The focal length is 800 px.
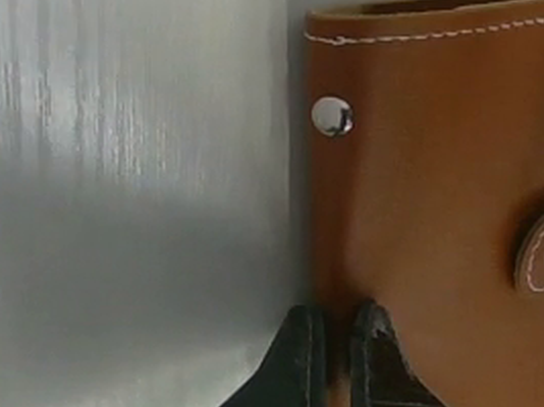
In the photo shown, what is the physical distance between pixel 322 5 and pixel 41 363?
72 mm

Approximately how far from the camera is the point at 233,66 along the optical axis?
0.125 meters

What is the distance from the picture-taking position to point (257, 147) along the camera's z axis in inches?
5.25

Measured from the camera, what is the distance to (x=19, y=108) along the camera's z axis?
0.108 m

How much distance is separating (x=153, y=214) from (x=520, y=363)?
3.67 inches

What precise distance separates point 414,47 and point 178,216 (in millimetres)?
46

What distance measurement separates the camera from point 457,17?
0.422 ft

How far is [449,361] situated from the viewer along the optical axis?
0.159 metres

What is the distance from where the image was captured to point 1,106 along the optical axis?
0.107m

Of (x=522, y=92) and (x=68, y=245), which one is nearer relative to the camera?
(x=68, y=245)

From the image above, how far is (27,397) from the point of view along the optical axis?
0.122 metres

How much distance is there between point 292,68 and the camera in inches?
5.21

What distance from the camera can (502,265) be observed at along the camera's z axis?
0.156m

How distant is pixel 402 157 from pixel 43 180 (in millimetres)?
57

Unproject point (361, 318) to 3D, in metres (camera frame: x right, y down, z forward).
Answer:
(0.015, 0.020, 0.135)

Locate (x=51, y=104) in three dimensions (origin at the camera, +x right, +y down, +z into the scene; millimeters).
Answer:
(-29, -13, 110)

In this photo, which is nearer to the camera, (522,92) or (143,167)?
(143,167)

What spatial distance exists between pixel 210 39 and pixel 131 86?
0.57 inches

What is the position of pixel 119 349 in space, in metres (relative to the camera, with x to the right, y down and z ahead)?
(-0.024, 0.023, 0.130)

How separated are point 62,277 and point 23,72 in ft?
0.101
